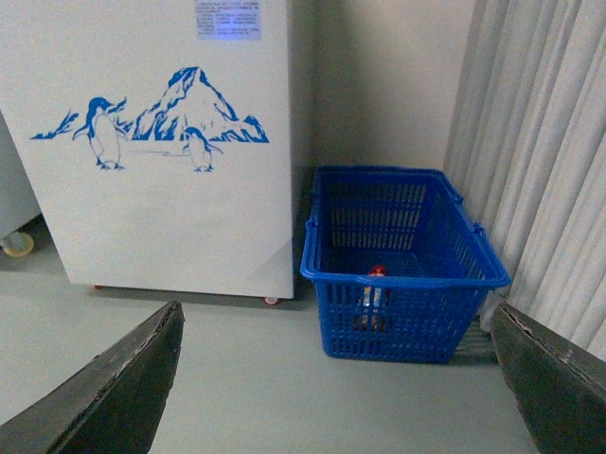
- If the camera's axes are x right, y up, z backward, what are the coordinates of the blue penguin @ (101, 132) relative to the camera, in centimetres?
= (-35.4, 17.4, -65.8)
